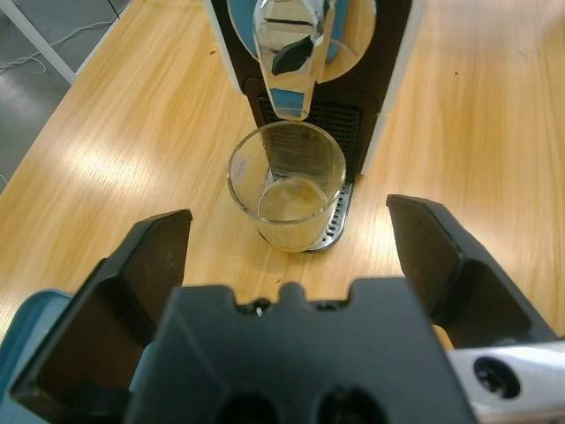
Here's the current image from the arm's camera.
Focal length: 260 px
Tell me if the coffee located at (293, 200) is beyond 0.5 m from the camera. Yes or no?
No.
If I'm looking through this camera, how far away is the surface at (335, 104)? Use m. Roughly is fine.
Roughly 0.16 m.
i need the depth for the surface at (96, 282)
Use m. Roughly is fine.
Roughly 0.07 m.
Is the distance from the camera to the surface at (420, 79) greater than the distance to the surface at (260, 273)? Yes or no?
Yes.
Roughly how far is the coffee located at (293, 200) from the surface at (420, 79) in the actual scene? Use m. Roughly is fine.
Roughly 0.23 m.
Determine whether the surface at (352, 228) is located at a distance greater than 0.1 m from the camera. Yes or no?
Yes.
